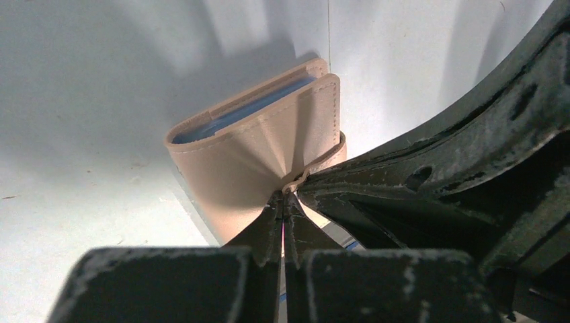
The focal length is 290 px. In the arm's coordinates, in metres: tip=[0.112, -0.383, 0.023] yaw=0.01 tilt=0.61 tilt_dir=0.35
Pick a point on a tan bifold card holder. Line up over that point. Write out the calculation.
Tan bifold card holder: at (266, 138)
Going straight down, the gripper lands at: (268, 182)
Error right in the image: about -0.006 m
Error up in the image: about 0.038 m
Image right, in the arm's axes = (cos(yaw), sin(yaw)) = (cos(0.01), sin(0.01)) = (1.000, 0.010)
Image up, in the arm's axes = (-sin(yaw), cos(yaw)) = (-0.010, 1.000)
Move = error right * image right + error up * image up = -0.006 * (1.000, 0.010) + 0.038 * (-0.010, 1.000) = (-0.006, 0.038) m
New position = tip + move = (0.112, -0.383) + (-0.006, 0.038) = (0.106, -0.345) m
Length of the move = sqrt((-0.006)^2 + 0.038^2) = 0.038 m
Lined up already (within 0.02 m)? 0.038 >= 0.02, so no
